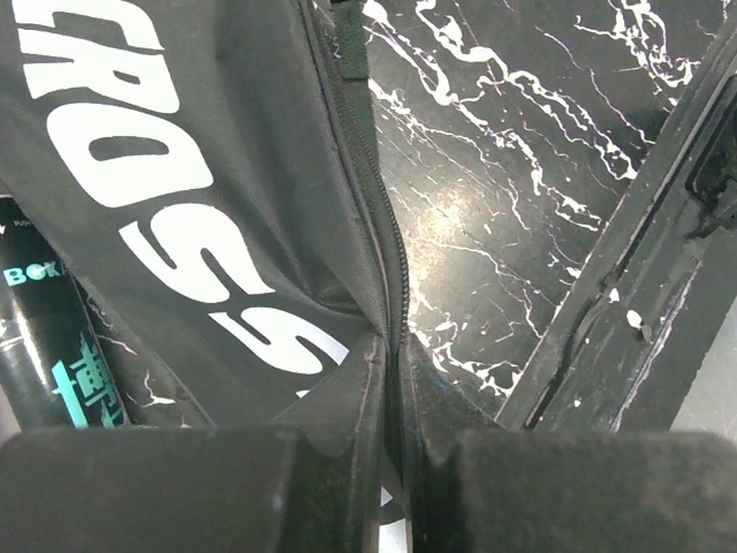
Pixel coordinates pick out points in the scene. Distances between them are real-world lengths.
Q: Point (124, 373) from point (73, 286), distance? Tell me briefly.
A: Close to 2.7 inches.
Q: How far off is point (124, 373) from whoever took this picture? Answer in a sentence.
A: It's about 12.7 inches away.
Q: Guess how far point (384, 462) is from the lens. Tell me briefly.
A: Roughly 4.6 inches from the viewpoint.
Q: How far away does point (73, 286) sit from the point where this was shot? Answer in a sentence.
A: I'd say 11.2 inches.
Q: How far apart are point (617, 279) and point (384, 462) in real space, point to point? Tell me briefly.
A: Roughly 14.6 inches.
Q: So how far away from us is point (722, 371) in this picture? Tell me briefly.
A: Estimated at 17.4 inches.
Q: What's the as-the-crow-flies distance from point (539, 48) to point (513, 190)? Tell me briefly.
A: Somewhere around 4.8 inches.
